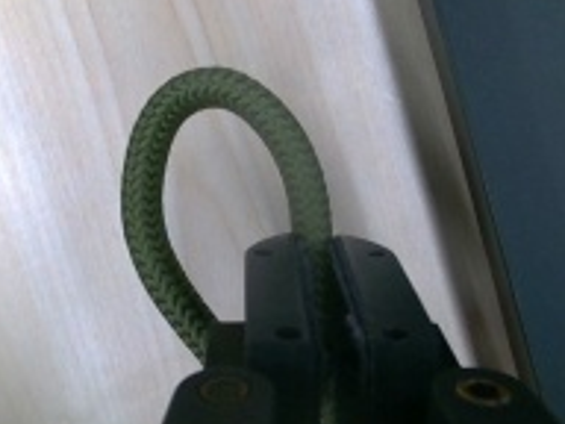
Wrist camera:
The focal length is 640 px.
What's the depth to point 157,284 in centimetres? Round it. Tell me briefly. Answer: Point 157,284 appears at a camera distance of 10 cm.
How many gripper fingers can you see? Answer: I can see two gripper fingers.
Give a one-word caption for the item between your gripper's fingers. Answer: Rope
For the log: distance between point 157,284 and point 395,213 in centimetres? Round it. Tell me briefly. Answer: The distance separating point 157,284 and point 395,213 is roughly 6 cm.
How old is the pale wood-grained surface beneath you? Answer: I can't tell how old the surface is from this photo.
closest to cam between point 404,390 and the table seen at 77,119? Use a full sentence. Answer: Between point 404,390 and the table seen at 77,119, the one closer to the camera is point 404,390.
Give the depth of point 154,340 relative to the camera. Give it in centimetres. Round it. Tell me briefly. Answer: The distance from the camera to point 154,340 is 16 cm.
